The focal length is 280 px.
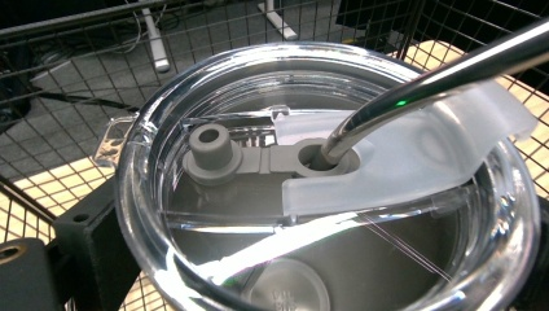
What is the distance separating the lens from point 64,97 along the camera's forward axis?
1338 mm

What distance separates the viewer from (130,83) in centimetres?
143.7

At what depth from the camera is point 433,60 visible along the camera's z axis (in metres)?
0.408

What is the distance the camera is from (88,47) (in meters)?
1.644

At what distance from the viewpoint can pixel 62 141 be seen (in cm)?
116.4

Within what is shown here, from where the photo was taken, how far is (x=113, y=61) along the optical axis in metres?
1.571

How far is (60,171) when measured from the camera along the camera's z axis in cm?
28.4

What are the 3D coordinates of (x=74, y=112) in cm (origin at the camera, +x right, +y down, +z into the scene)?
(-92.1, -20.1, 128.3)

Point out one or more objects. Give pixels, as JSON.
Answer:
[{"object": "metal straw", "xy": [440, 75]}]

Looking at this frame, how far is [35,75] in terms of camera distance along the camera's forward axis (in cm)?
147.6

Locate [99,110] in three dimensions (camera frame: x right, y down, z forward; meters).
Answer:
(-0.812, -0.208, 1.291)
